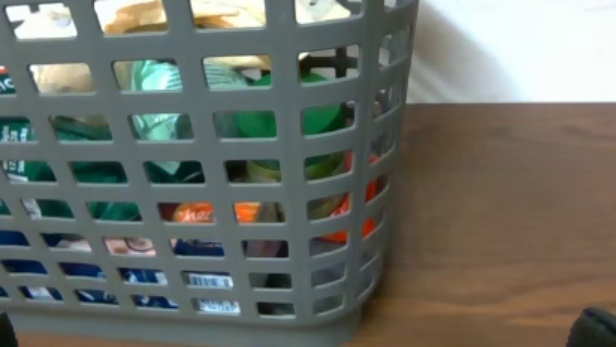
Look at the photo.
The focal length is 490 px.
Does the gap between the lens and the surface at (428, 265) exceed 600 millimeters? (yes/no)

no

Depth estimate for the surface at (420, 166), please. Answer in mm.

486 millimeters.

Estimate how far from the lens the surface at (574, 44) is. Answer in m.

It's roughly 0.553 meters from the lens.

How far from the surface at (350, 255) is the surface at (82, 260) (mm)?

About 144 millimeters, straight-line.

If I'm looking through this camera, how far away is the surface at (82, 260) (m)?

Roughly 0.260 meters from the viewpoint.

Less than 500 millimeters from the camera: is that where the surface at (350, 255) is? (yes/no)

yes

